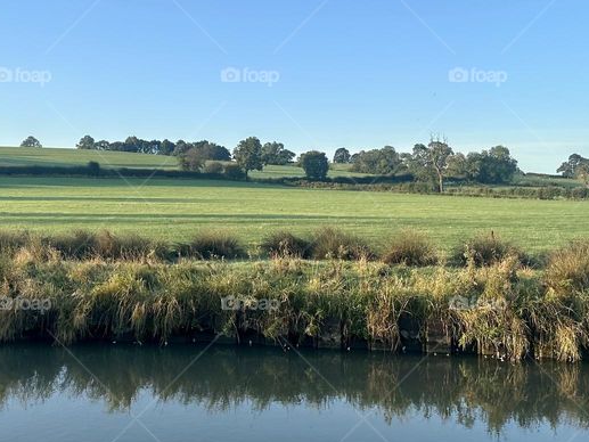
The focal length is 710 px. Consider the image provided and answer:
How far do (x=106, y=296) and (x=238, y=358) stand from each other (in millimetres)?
3025

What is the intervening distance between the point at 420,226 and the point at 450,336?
21.7 m

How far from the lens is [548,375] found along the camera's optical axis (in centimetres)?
1385

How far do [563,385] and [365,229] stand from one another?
1912 centimetres

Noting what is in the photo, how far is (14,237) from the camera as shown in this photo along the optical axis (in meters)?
19.5

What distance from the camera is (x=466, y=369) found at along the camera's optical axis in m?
14.0

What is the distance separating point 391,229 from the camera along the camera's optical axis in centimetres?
3125

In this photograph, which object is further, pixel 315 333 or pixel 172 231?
pixel 172 231

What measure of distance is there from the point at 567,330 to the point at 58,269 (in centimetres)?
1082

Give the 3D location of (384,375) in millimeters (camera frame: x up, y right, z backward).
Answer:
(-2810, 1623, -13655)

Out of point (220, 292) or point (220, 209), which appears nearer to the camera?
point (220, 292)

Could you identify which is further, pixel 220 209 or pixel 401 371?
pixel 220 209

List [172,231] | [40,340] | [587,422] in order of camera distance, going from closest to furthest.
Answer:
1. [587,422]
2. [40,340]
3. [172,231]

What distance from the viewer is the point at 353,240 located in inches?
920

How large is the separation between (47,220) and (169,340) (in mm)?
21418

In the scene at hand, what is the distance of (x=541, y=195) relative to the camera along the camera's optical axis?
69601mm

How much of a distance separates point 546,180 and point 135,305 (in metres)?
73.6

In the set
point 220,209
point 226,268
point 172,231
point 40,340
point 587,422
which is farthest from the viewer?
point 220,209

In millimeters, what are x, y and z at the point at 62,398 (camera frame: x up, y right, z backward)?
(-2900, -3818, -11705)

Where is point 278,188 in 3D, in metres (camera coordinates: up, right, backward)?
(3.23, -1.62, -70.53)

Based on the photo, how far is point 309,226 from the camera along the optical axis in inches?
1344

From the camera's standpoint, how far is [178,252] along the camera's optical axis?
21734 mm

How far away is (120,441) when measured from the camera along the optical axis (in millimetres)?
9958
